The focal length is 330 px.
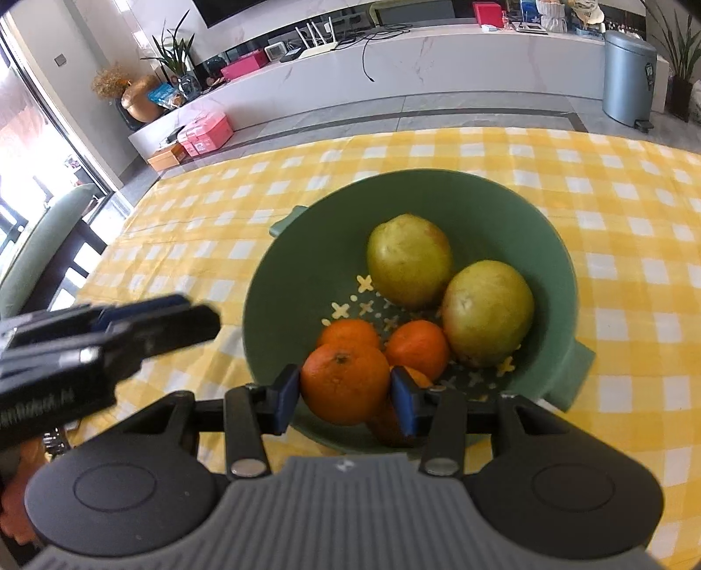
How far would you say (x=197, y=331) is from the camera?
0.135 meters

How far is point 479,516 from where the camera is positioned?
0.133 feet

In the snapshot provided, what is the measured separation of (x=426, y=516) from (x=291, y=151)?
50.5cm

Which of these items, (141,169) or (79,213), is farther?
(141,169)

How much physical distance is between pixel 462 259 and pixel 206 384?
0.797ft

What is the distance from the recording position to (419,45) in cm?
111.0

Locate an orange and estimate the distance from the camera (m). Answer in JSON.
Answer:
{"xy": [344, 384], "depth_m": 0.123}

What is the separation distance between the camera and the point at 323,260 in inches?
9.91

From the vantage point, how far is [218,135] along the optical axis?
1647 millimetres

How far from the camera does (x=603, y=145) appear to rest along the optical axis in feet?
0.953

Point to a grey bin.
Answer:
(629, 83)

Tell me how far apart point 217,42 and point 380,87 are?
43.03 inches

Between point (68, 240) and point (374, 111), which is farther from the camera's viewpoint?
point (374, 111)

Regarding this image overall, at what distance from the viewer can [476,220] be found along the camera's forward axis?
21.9 centimetres

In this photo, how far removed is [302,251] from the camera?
23.9 cm

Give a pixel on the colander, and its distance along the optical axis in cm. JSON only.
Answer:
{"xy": [285, 280], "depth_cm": 22.9}

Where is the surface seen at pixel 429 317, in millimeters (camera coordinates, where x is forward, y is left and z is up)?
(241, -62, -16)

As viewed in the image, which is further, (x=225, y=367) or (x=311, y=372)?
(x=225, y=367)

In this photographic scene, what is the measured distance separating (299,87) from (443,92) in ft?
2.369

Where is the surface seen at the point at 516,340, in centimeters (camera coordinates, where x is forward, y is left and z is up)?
(17.5, -10.1, -2.7)
